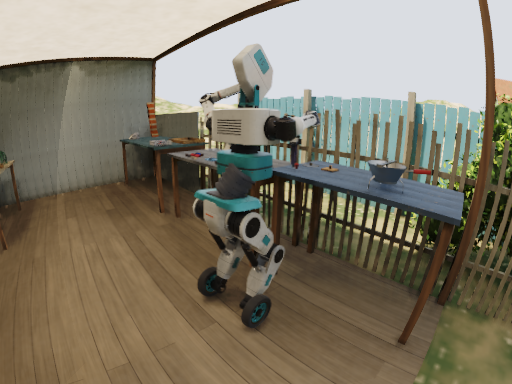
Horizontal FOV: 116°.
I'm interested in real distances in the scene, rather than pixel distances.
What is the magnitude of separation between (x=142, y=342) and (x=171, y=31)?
133.62 inches

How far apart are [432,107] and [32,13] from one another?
4.45 metres

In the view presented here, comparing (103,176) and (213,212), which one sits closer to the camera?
(213,212)

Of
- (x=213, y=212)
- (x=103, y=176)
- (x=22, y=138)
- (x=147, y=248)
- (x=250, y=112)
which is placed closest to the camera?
(x=250, y=112)

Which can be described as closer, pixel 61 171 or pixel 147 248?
pixel 147 248

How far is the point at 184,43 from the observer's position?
3.14 metres

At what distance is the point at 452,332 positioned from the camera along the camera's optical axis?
1.08 metres

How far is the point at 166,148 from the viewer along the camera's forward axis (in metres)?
2.75

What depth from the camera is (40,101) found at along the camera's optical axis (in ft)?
9.46

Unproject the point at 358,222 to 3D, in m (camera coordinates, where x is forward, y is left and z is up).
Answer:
(2.799, -1.204, -0.358)

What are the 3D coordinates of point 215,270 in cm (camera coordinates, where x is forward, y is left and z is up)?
(153.3, 25.5, -49.5)

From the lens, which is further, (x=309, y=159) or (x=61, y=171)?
(x=61, y=171)

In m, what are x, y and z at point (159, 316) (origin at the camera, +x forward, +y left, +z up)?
(1.337, 0.587, -0.757)

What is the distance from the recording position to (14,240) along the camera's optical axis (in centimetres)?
187.5

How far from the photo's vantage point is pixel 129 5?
5.867ft

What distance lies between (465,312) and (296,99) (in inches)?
145.04

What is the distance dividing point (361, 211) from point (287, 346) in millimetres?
2387

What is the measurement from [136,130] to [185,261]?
3.30m

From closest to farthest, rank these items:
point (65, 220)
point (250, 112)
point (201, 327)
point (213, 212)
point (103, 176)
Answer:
point (250, 112) < point (213, 212) < point (201, 327) < point (65, 220) < point (103, 176)

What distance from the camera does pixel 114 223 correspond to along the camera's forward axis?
2.56 m

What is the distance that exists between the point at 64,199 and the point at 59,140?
101.5cm

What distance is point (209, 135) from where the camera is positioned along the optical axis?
10.353 feet

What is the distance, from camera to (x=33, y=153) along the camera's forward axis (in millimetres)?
3005
